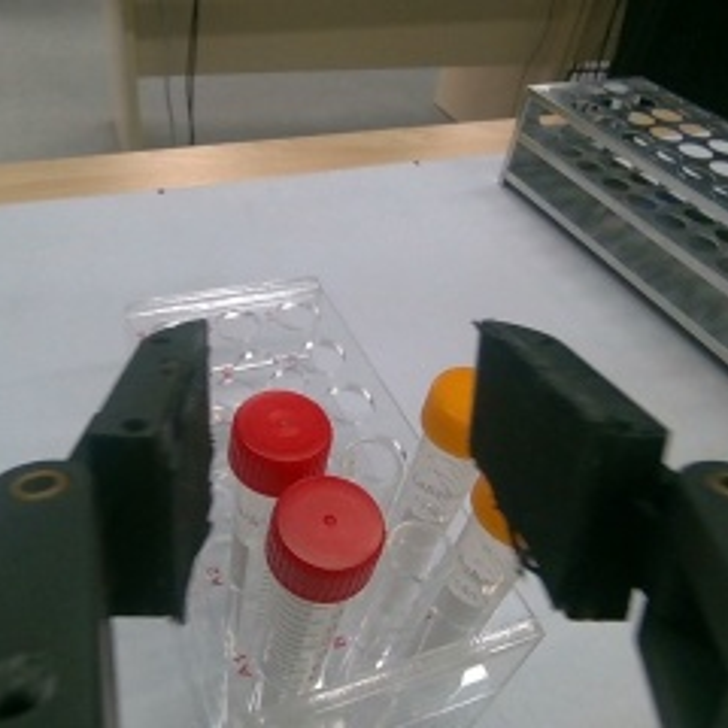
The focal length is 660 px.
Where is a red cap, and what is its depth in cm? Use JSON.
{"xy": [326, 517], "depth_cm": 11.9}
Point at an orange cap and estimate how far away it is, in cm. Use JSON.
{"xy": [447, 404], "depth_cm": 15.1}
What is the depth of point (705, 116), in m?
0.426
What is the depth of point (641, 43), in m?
1.362
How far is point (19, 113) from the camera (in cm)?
214.1
